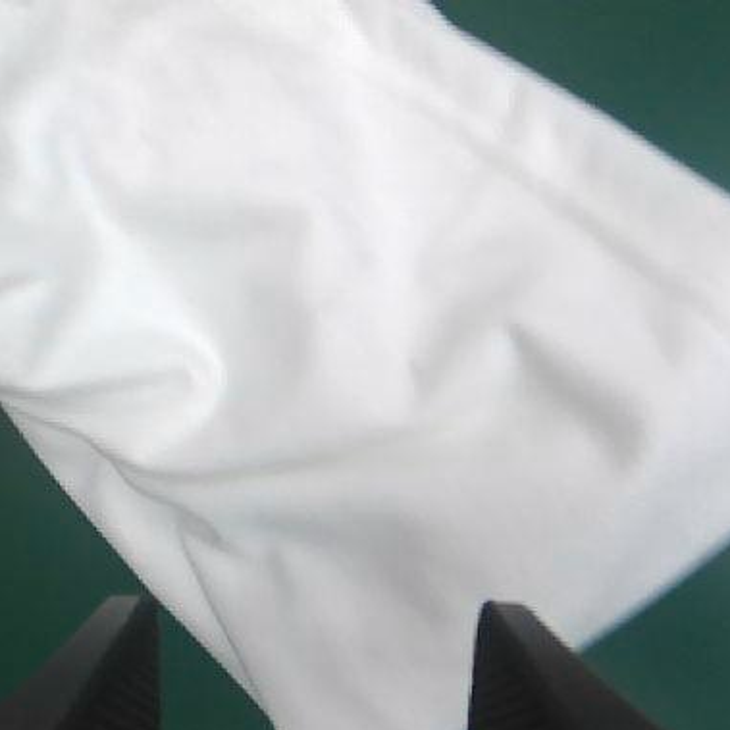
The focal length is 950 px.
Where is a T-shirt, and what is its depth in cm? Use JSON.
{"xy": [326, 368], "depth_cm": 25.6}
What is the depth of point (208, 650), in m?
0.260
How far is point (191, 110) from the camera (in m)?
0.276
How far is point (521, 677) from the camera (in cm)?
9.8
